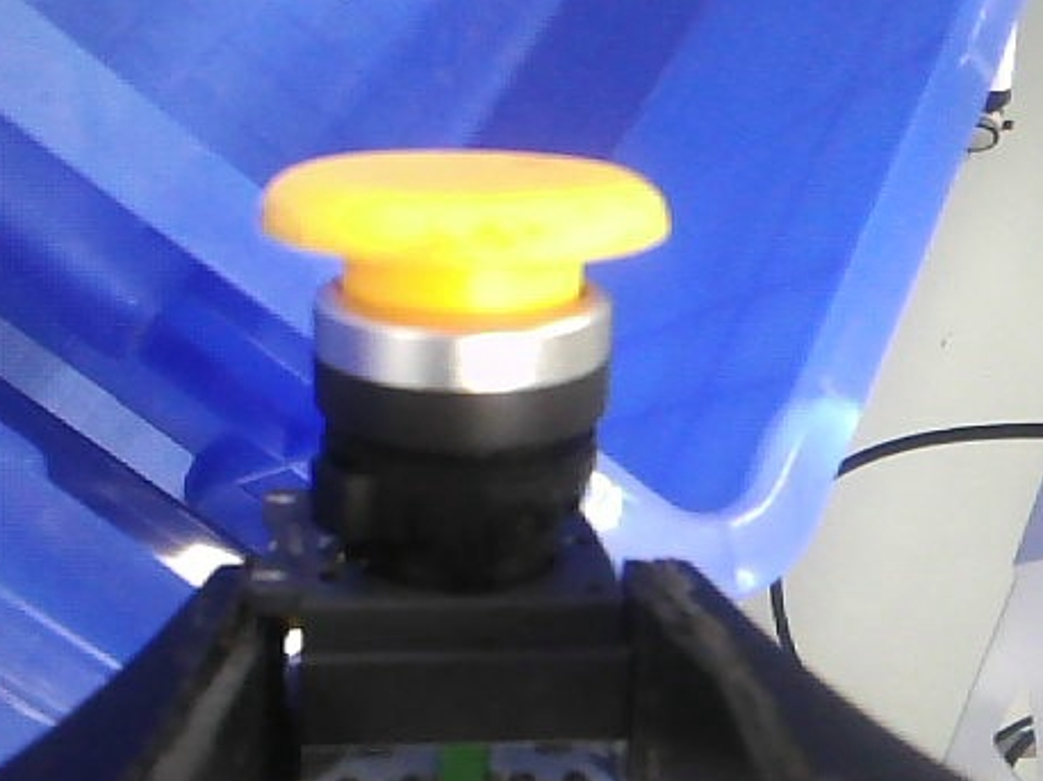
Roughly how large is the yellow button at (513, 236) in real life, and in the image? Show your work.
True span ~ 3.4 cm
Endpoints: (272, 236), (666, 236)
Span in the image = 666 - 272 = 394 px
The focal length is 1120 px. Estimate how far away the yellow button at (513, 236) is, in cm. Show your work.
Depth = focal length * true span / span in the image = 1120 * 3.4 / 394 = 9.7 cm
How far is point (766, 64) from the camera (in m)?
0.34
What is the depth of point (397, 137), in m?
0.37
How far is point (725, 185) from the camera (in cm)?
29.8
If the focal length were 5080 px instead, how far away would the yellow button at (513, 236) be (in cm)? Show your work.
Depth = focal length * true span / span in the image = 5080 * 3.4 / 394 = 43.8 cm
